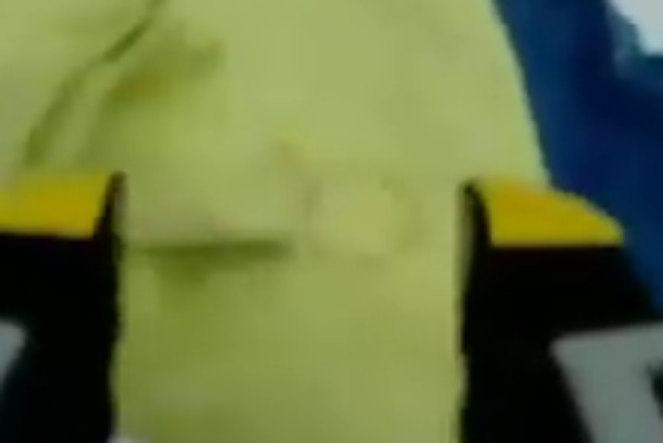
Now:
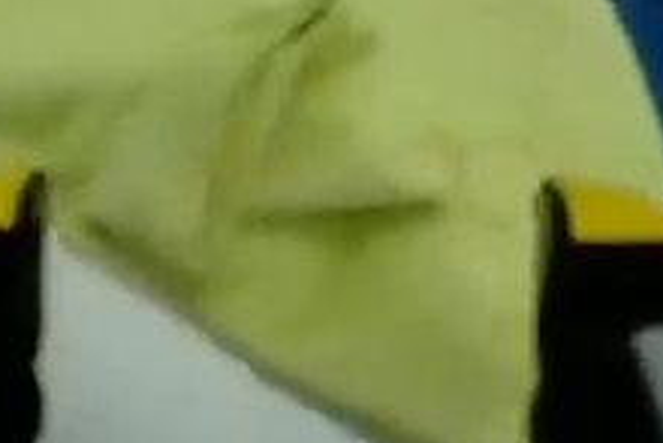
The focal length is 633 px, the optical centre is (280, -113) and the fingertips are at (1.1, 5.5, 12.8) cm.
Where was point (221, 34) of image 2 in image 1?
[56, 38]
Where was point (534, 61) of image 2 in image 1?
[406, 80]
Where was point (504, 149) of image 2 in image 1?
[365, 180]
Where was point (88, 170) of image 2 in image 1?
out of view
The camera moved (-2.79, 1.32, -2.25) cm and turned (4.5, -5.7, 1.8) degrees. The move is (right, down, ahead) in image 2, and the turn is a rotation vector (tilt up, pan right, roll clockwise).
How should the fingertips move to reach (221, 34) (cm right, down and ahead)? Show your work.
Same point in image 1: (56, 38)
Lens distortion: too large to triangulate
Estimated depth ≈ 21.9 cm
Right of the camera = (x - centre x) × depth / focal length = (221 - 280) × 21.9 / 633 = -2.0 cm
Down from the camera = (y - centre y) × depth / focal length = (34 - (-113)) × 21.9 / 633 = 5.1 cm
Offset = (right, down, depth) - fingertips = (-2.0, 5.1, 21.9) - (1.1, 5.5, 12.8) = (-3.1, -0.4, 9.1) cm
Would the fingertips close on that exact spot? no
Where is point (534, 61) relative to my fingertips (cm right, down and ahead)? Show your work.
Same point in image 1: (406, 80)
Lens distortion: too large to triangulate
Estimated depth ≈ 20.4 cm
Right of the camera ≈ 8.9 cm
Down from the camera ≈ 6.1 cm
Offset = (right, down, depth) - fingertips = (8.9, 6.1, 20.4) - (1.1, 5.5, 12.8) = (7.8, 0.6, 7.6) cm
Would the fingertips close on that exact spot? no
